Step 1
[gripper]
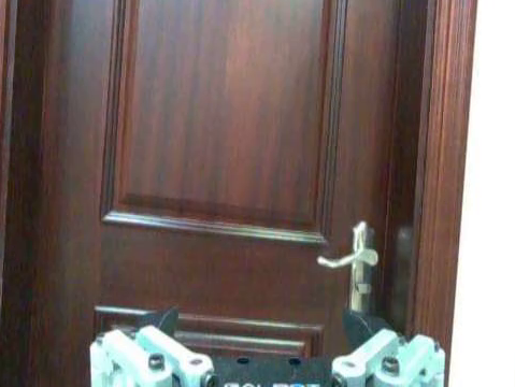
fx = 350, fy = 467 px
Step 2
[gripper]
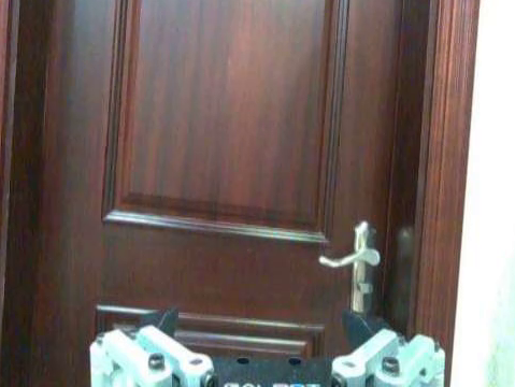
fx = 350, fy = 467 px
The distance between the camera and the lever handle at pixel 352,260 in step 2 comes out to 0.67 metres.
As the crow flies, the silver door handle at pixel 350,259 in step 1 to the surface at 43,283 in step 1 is 0.58 metres.
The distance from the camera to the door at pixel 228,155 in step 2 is 0.69 metres.
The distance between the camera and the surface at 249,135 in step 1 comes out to 0.69 metres.
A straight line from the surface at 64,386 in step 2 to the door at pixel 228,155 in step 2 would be 0.46 metres long.
